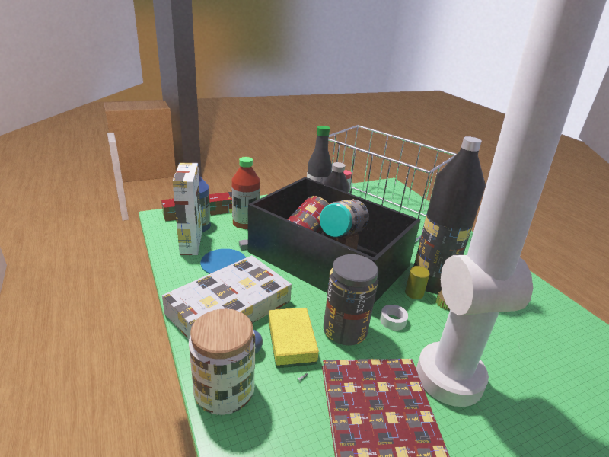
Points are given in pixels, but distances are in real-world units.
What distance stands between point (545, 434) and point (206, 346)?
49.2cm

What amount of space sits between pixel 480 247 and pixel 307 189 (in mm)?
547

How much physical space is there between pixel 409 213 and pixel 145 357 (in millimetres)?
1168

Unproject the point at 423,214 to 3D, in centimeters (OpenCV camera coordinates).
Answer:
(32.4, -3.8, 113.3)

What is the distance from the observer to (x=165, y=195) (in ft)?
9.214

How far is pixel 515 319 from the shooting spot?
2.627 ft

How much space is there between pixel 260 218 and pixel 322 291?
19.5cm

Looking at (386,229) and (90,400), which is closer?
(386,229)

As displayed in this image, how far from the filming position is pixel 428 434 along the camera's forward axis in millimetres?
562

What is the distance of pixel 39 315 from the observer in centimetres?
178.2

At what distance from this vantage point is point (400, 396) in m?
0.611

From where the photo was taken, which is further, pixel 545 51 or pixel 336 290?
pixel 336 290

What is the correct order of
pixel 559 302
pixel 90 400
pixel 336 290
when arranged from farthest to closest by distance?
pixel 90 400
pixel 559 302
pixel 336 290

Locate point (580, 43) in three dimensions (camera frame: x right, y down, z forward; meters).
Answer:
(0.267, -0.179, 0.404)

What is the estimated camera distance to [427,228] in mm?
809

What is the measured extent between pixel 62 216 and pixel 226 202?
1887mm

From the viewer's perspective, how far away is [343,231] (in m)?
0.822

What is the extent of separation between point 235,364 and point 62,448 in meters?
1.144

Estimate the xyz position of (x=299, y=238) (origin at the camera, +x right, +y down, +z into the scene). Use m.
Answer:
(-0.010, 0.019, 0.814)

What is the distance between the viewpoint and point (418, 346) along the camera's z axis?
2.370ft

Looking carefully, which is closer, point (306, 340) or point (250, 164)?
point (306, 340)

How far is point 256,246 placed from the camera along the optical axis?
0.904m

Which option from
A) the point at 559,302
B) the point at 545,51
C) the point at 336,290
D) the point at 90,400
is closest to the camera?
the point at 545,51
